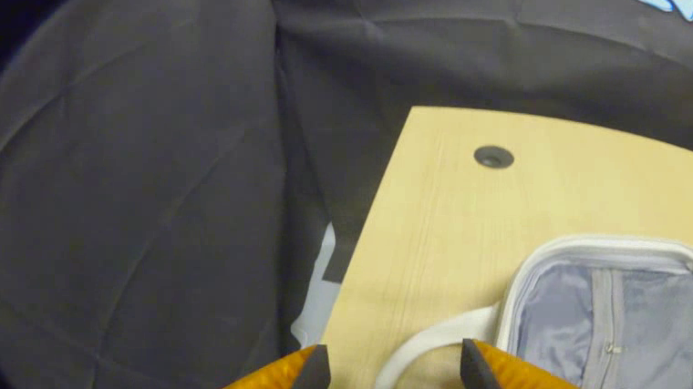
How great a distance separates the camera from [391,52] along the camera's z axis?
684 millimetres

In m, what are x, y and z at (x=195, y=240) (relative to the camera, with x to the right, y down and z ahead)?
(-0.345, 0.103, 0.592)

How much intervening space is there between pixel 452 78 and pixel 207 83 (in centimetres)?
59.2

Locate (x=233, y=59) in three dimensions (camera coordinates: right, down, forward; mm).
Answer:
(-292, -390, 626)

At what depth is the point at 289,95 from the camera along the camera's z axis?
0.877 m

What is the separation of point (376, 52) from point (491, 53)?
29.6 centimetres

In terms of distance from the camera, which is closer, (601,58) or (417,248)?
(417,248)

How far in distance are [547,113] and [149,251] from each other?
984 mm

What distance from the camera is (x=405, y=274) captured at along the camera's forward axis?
0.296 m

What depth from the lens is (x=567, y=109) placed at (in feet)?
1.851

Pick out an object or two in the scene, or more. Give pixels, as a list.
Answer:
- table (463, 214)
- open suitcase (609, 323)

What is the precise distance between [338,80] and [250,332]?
86.5cm

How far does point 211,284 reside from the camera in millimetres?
624

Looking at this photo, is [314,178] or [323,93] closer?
[323,93]

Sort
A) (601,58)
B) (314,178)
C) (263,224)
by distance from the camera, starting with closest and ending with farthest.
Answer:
(601,58) → (263,224) → (314,178)

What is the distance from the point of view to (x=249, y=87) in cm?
69.9

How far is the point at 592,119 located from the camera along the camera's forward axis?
54.1 cm

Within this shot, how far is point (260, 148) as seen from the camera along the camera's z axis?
2.558 feet
